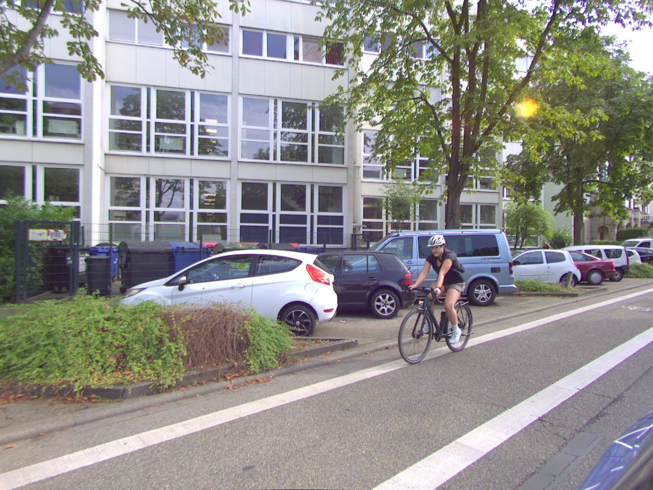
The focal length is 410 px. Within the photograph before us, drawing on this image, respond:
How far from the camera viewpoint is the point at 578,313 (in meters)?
9.55

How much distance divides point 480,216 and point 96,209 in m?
23.0

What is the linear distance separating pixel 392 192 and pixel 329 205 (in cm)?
341

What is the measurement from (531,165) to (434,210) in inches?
248

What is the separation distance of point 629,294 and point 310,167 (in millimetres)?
12655

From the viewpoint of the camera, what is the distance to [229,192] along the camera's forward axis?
58.4ft

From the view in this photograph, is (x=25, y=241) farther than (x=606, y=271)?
No

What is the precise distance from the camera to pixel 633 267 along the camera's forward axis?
19.5 meters

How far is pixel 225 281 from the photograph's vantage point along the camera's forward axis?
6.61 m

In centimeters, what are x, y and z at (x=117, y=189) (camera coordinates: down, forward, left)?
(-252, 1852, 988)

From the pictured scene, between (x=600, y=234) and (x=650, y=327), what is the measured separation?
39598mm

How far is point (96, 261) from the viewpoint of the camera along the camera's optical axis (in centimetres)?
1009

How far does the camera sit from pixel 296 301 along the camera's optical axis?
6.77m

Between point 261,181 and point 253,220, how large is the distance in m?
1.75

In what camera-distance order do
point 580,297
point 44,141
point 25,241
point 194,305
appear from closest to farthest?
point 194,305
point 25,241
point 580,297
point 44,141

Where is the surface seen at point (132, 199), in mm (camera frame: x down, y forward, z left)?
(-2364, 21202, 10431)

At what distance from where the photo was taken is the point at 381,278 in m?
8.76

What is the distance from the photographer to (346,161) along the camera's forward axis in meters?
19.3

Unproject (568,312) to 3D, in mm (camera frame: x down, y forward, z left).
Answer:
(1486, 9622, -5499)

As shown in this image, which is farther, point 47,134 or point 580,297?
point 47,134

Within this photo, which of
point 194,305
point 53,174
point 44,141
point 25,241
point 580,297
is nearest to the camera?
point 194,305

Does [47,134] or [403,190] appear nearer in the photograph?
[47,134]

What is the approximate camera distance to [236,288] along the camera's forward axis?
6.61 meters
